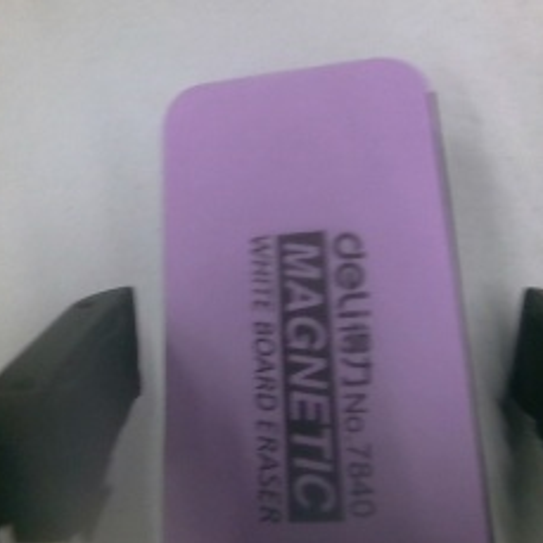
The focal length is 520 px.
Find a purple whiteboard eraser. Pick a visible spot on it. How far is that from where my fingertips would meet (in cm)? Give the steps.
Where the fingertips would meet: pixel (319, 314), depth ≈ 11.2 cm
Purple whiteboard eraser: pixel (323, 468), depth ≈ 7.5 cm
Forward = object depth - fingertip depth = 7.5 - 11.2 = -3.7 cm
Right of the fingertips ≈ -0.2 cm
Down from the fingertips ≈ 2.0 cm
Total distance = sqrt(forward^2 + right^2 + down^2) = sqrt((-3.7)^2 + (-0.2)^2 + 2.0^2) = 4.2 cm
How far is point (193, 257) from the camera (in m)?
0.094
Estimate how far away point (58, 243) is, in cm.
12.8
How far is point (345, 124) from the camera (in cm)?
9.4
